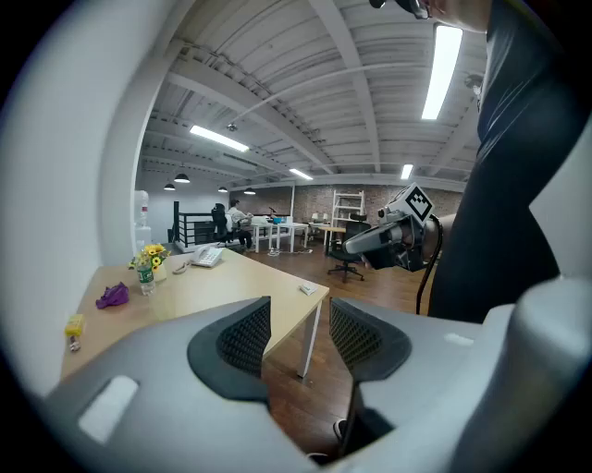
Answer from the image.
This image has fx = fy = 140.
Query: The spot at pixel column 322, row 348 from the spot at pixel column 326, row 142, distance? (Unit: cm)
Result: Roughly 404.0 cm
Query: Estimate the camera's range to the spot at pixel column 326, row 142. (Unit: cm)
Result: Roughly 319.8 cm
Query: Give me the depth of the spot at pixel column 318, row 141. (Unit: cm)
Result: Roughly 320.5 cm
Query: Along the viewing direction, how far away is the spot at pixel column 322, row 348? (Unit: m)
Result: Roughly 1.022 m
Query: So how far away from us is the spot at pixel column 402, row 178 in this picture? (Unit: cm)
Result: Roughly 358.3 cm
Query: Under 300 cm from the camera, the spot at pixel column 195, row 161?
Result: Nope
